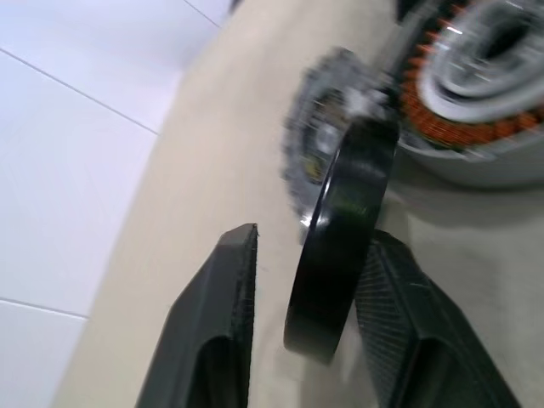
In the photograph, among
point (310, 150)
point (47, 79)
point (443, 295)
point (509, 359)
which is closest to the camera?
point (443, 295)

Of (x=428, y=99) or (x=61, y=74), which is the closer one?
(x=428, y=99)

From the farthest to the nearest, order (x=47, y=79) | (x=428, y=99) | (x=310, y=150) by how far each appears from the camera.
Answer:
(x=47, y=79)
(x=310, y=150)
(x=428, y=99)

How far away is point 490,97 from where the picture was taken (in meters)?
0.112

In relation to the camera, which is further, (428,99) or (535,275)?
(428,99)

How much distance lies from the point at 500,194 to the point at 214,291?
0.357 feet

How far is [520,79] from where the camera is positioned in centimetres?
10.6

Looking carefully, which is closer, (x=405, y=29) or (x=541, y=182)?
(x=541, y=182)

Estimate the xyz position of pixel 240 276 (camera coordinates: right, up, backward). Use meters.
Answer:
(-0.007, -0.015, -0.071)

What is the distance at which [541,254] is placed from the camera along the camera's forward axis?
0.334 feet

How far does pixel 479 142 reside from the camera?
10.7 centimetres

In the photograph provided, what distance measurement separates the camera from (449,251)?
124mm

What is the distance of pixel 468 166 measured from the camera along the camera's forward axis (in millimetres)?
111

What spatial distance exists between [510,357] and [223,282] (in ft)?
0.295

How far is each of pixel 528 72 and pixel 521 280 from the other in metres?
0.066

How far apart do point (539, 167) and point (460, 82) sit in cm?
4.3

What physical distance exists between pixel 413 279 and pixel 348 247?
1.7 centimetres

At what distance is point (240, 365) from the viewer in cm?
6.3

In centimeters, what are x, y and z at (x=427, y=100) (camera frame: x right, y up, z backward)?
(6.2, 4.2, -13.3)

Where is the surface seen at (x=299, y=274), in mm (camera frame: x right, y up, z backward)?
(7, -18, -85)

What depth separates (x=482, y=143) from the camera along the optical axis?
10.6 centimetres

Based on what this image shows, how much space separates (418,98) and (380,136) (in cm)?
4.9

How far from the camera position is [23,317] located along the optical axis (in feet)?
1.558
